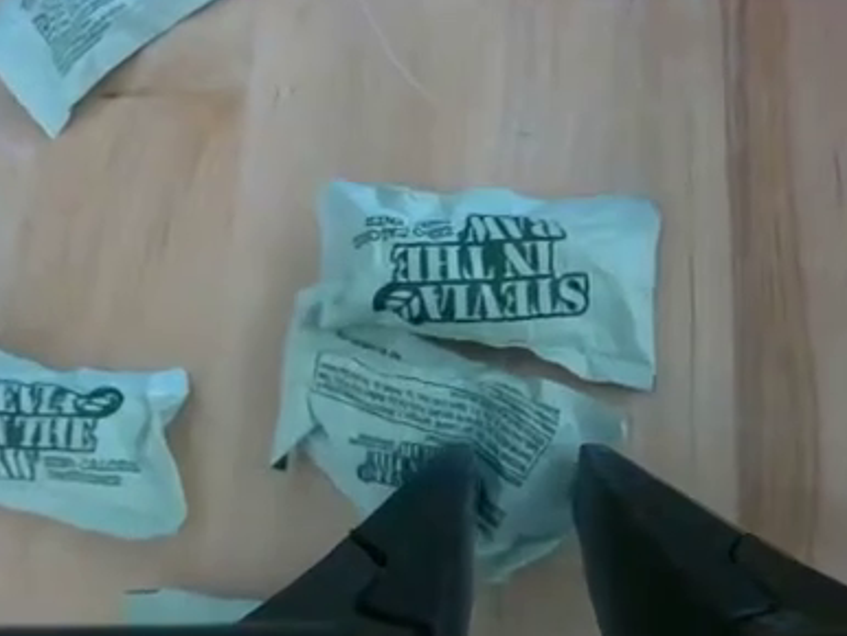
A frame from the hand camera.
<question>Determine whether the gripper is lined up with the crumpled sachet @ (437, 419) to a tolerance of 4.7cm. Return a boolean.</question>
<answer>true</answer>
